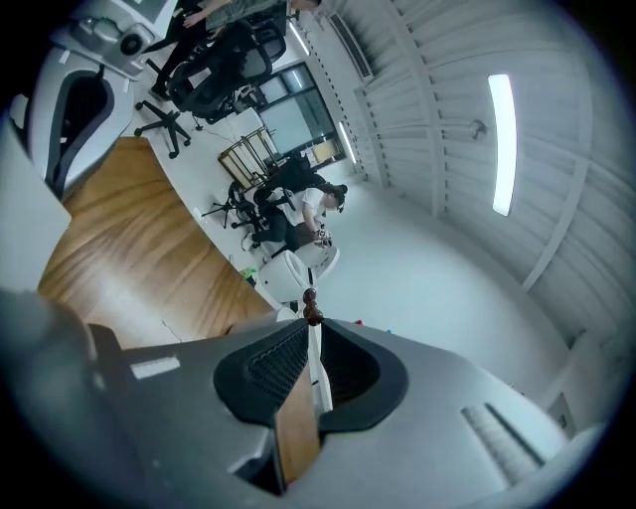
Estimate the extra distance from the camera to the surface at (358, 250) compared with the surface at (220, 193).
a) 85 centimetres b) 135 centimetres
a)

Estimate the extra distance from the camera to the surface at (238, 177) compared with the surface at (289, 175).
a) 37 centimetres b) 55 centimetres
a)

Estimate the extra distance from the camera to the surface at (373, 306) compared with the surface at (230, 254).
a) 65 centimetres b) 126 centimetres c) 33 centimetres d) 17 centimetres
c)

How far into the scene is the surface at (337, 294), counting from the camera?
a) 1371 centimetres b) 195 centimetres c) 715 centimetres d) 373 centimetres
b)

how far the surface at (289, 175) from the surface at (337, 294)
a) 704 centimetres b) 162 centimetres c) 264 centimetres d) 431 centimetres
b)

